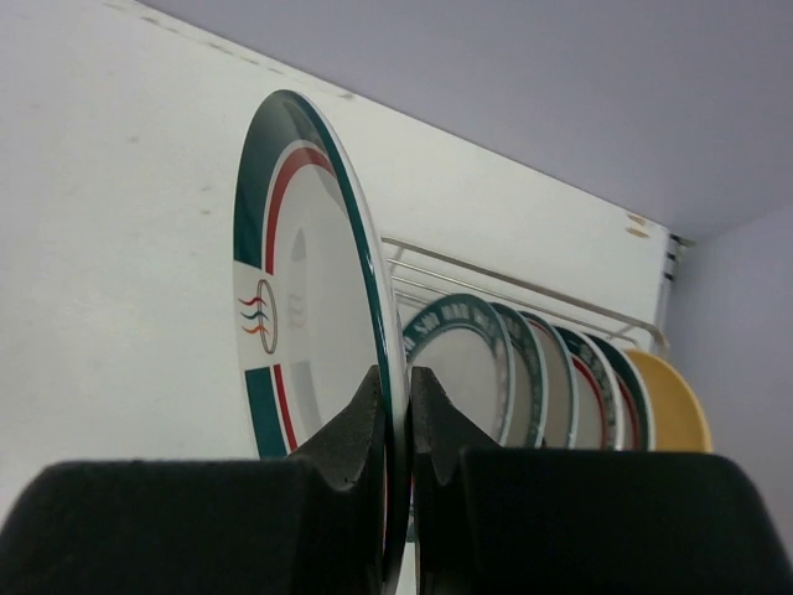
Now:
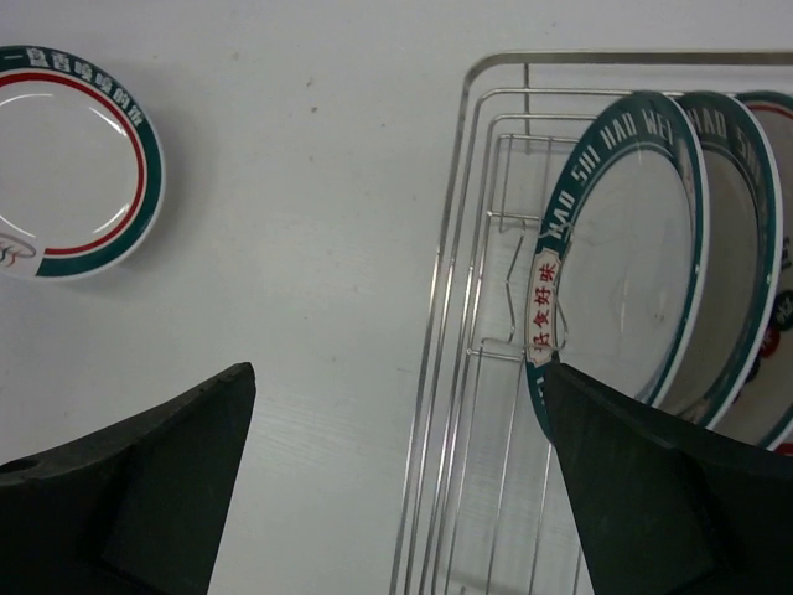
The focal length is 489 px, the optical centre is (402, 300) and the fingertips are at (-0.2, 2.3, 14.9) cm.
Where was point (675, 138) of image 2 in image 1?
[495, 335]
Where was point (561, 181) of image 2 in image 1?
[407, 329]
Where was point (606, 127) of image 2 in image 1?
[447, 306]
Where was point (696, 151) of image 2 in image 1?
[507, 347]
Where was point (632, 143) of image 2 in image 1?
[463, 322]
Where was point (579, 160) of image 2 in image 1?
[422, 319]
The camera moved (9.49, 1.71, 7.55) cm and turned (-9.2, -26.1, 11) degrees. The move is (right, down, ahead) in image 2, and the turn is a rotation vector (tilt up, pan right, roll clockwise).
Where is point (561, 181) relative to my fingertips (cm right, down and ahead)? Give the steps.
Same point in image 1: (407, 329)
Lens distortion: small
Corrected for the turn = (407, 329) rotated by (9.2, 26.1, -11) degrees = (646, 223)
Shift in x = 646 - 561 = 85 px
Pixels from centre = 646 - 402 = 244 px
Depth = (focal length × move right - pixels from centre × move ahead) / shift = (489 × 9.49 - 244 × 7.55) / 85 = (4640.61 - 1842.2) / 85 = 2798.41 / 85 = 32.9 cm
Right of the camera = (x - centre x) × depth / focal length = (561 - 402) × 32.9 / 489 = 10.7 cm
Down from the camera = (y - centre y) × depth / focal length = (181 - 300) × 32.9 / 489 = -8.0 cm
Offset = (right, down, depth) - fingertips = (10.7, -8.0, 32.9) - (-0.2, 2.3, 14.9) = (10.9, -10.3, 18.0) cm
If I closed now, would that point be between the fingertips? no
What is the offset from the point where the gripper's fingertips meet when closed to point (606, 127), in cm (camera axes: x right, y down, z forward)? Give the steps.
Same point in image 1: (447, 306)
Lens distortion: small
Corrected for the turn = (447, 306) rotated by (9.2, 26.1, -11) degrees = (693, 186)
Shift in x = 693 - 606 = 87 px
Pixels from centre = 693 - 402 = 291 px
Depth = (focal length × move right - pixels from centre × move ahead) / shift = (489 × 9.49 - 291 × 7.55) / 87 = (4640.61 - 2197.05) / 87 = 2443.56 / 87 = 28.1 cm
Right of the camera ≈ 11.8 cm
Down from the camera ≈ -10.0 cm
Offset = (right, down, depth) - fingertips = (11.8, -10.0, 28.1) - (-0.2, 2.3, 14.9) = (12.0, -12.3, 13.2) cm
If I closed now, would that point be between the fingertips? no
